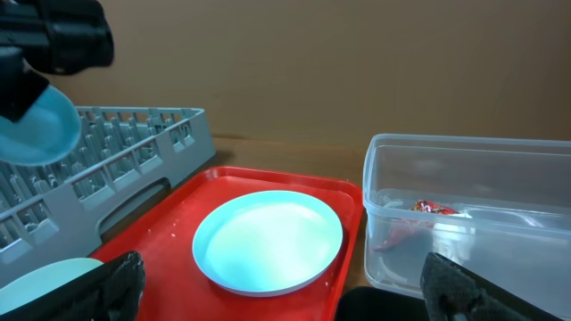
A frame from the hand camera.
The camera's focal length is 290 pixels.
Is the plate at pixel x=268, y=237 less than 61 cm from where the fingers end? yes
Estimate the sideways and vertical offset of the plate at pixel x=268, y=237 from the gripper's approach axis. left: 2.0 cm, down: 17.7 cm
